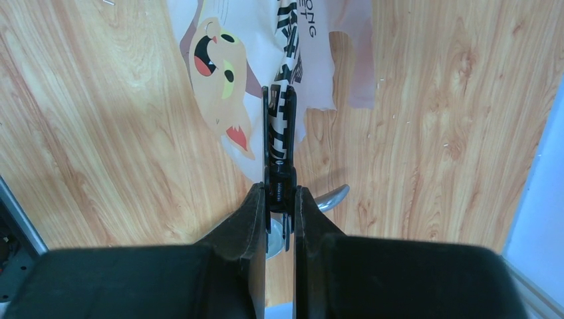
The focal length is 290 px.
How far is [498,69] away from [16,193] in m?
0.601

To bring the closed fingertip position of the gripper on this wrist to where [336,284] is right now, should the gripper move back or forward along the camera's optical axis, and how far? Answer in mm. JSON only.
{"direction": "back", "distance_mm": 114}

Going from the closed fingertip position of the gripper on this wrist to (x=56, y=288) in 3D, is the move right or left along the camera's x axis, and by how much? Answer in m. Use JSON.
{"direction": "left", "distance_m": 0.018}

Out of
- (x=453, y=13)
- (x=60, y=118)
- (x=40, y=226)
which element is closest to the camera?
(x=60, y=118)

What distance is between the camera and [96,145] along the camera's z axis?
31.5 centimetres

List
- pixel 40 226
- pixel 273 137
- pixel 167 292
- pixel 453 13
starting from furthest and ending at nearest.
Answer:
1. pixel 40 226
2. pixel 453 13
3. pixel 273 137
4. pixel 167 292

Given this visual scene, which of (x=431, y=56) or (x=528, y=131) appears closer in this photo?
(x=431, y=56)

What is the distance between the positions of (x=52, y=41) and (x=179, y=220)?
237mm

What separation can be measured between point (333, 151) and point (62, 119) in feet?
1.013

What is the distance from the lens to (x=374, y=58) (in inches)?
12.88

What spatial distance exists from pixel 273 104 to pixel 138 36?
0.695 feet

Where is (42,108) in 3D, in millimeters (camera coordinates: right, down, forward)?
(-242, -50, 288)

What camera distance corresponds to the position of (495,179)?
447 millimetres

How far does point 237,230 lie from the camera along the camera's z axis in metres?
0.085

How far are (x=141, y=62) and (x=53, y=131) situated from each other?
122 mm

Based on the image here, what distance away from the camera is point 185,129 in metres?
0.325

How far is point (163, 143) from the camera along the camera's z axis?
0.327m

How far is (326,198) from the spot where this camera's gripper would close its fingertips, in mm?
212

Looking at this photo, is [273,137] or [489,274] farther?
[273,137]

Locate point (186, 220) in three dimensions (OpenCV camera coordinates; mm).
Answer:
(-123, 84, 379)

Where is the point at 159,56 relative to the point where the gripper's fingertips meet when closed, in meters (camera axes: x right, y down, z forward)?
(-0.115, -0.120, 0.138)

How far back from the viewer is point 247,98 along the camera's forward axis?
163 millimetres

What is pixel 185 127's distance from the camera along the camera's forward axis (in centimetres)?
32.4

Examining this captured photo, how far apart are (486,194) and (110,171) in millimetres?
548

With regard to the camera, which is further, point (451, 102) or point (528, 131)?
point (528, 131)

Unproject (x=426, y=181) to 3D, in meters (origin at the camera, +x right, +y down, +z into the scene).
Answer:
(0.220, 0.035, 0.423)

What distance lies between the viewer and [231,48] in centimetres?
15.8
